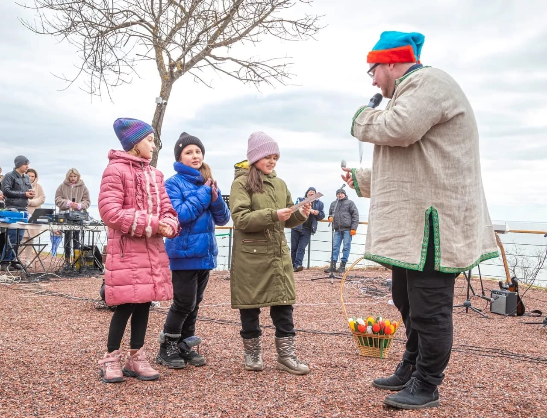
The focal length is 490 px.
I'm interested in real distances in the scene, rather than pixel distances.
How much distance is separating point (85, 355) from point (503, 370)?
2913 mm

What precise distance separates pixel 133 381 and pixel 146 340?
1.17 metres

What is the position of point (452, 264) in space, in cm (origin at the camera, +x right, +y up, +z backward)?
(81, -25, -221)

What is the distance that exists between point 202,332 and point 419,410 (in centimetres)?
237

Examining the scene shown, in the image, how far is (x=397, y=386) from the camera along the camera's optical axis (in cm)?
273

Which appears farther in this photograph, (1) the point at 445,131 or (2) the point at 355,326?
(2) the point at 355,326

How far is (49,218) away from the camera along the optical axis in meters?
7.93

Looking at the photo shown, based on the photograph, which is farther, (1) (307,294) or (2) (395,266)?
(1) (307,294)

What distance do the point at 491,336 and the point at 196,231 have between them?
10.2ft

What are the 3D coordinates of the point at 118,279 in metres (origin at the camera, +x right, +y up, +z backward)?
(-0.89, -0.40, -2.77)

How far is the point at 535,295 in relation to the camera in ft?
25.6

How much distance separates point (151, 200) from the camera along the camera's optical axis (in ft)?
9.78

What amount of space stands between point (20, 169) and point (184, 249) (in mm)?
6506

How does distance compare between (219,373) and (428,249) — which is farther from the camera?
(219,373)

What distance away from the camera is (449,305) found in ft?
7.54

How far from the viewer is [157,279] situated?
286 centimetres

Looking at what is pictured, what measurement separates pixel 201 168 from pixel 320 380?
5.34 ft

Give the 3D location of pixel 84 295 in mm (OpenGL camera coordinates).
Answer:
(-2475, -1135, -6363)

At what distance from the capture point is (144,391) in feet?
8.94

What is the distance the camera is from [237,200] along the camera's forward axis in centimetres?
306

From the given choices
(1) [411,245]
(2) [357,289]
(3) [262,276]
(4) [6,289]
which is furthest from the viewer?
(2) [357,289]

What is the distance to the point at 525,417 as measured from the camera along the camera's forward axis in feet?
7.83

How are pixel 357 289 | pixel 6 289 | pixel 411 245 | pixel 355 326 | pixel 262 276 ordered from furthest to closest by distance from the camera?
pixel 357 289 > pixel 6 289 > pixel 355 326 > pixel 262 276 > pixel 411 245
